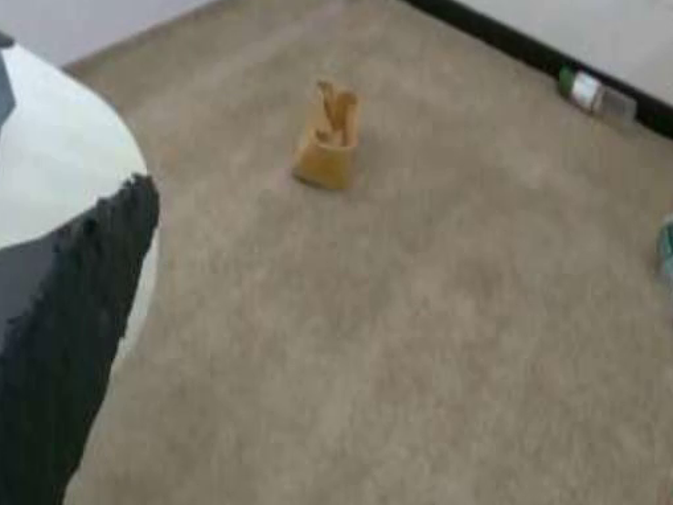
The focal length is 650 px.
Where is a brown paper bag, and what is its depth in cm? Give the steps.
Location: (331, 135)
Edges: (304, 129), (357, 141)
Apparent span = √((357 − 304)² + (141 − 129)²) = 54 px
Physical span ≈ 8.9 cm
Depth = focal length × physical span ÷ apparent span = 650 × 8.9 ÷ 54 = 107.1 cm
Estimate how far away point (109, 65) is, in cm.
120.9
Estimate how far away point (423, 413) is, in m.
0.791
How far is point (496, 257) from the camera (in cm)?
101.4
